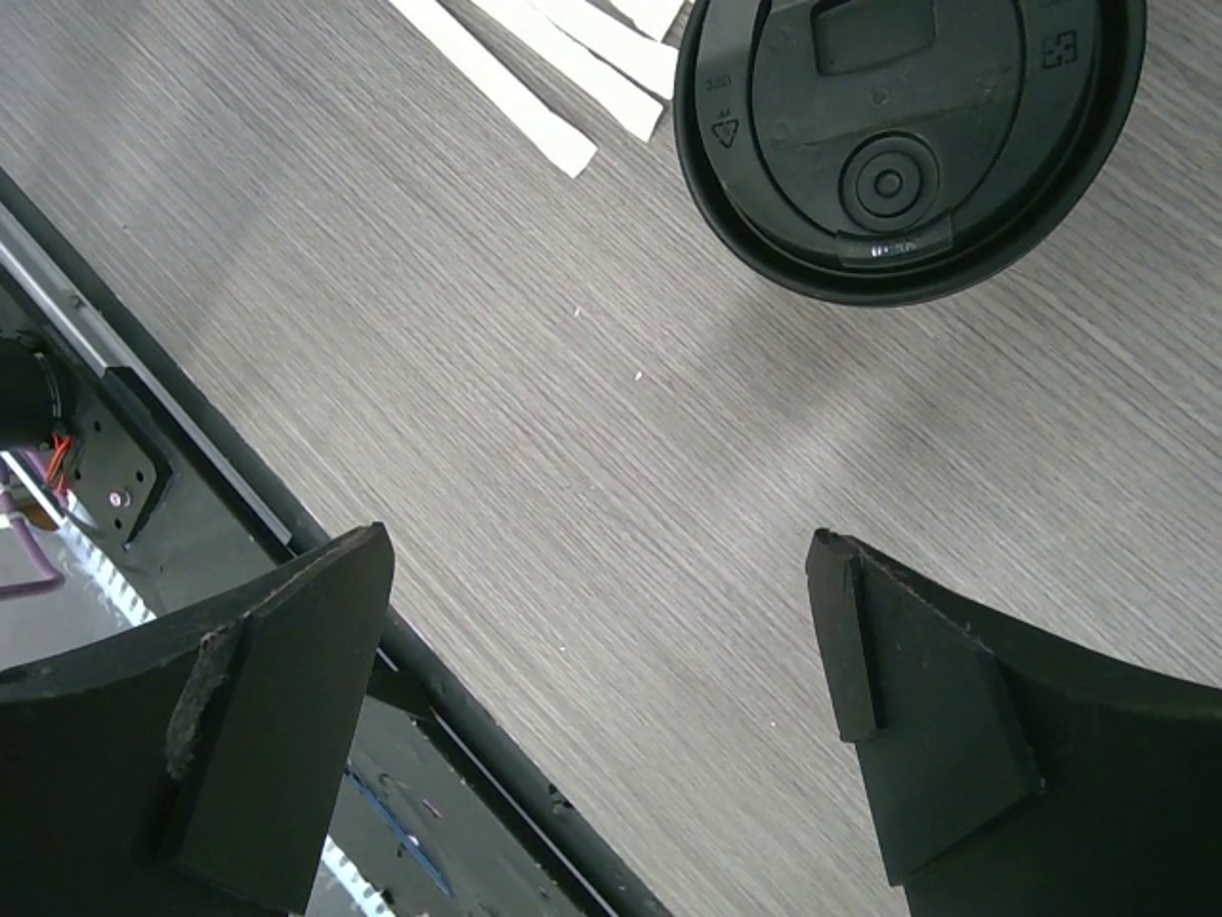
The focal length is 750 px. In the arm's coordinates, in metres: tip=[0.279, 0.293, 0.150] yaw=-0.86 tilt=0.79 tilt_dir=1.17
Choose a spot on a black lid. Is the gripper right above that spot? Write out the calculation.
Black lid: at (881, 151)
Where the gripper would land: (760, 446)
Error right in the picture ≈ 0.046 m
Error up in the picture ≈ 0.076 m
Picture right, in the arm's axes = (cos(yaw), sin(yaw)) = (cos(-0.86), sin(-0.86)) = (0.652, -0.758)
Picture up, in the arm's axes = (-sin(yaw), cos(yaw)) = (0.758, 0.652)
Move = error right × picture right + error up × picture up = 0.046 × (0.652, -0.758) + 0.076 × (0.758, 0.652) = (0.088, 0.015) m
Goal = tip + move = (0.279, 0.293) + (0.088, 0.015) = (0.367, 0.308) m
Length of the move = √(0.088² + 0.015²) = 0.089 m
Lined up (within 0.02 m)? 0.089 ≥ 0.02, so no
